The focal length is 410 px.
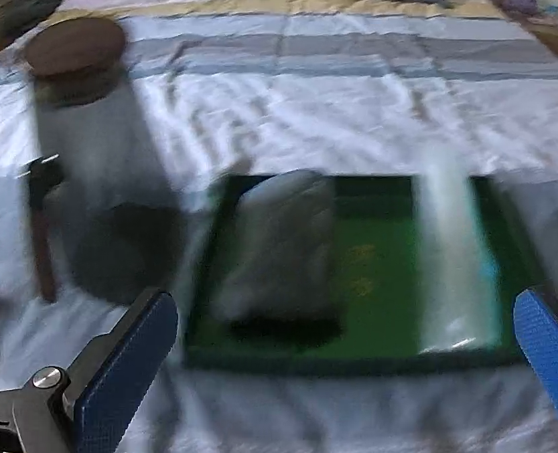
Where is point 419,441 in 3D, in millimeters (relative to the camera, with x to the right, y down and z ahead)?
(94, 160, 265)

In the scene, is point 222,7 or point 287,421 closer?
point 287,421

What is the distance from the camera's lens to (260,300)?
32.8 centimetres

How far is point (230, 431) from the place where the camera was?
0.933 ft

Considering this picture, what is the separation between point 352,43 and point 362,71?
0.555 ft

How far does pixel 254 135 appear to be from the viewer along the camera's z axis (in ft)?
1.88

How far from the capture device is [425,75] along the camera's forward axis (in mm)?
713

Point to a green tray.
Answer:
(507,223)

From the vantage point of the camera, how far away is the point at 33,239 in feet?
0.90

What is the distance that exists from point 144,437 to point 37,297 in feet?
0.63

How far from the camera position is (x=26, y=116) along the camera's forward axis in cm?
67.8

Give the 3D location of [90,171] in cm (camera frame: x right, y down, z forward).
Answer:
(-13.9, -3.5, 28.2)

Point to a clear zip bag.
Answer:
(450, 249)

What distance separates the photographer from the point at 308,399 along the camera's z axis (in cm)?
30.2

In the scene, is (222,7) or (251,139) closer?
(251,139)

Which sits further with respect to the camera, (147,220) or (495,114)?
(495,114)

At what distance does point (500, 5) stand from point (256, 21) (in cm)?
117.3

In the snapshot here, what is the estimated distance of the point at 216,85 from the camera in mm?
706

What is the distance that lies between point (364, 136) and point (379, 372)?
0.34m

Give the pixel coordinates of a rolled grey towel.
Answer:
(283, 249)
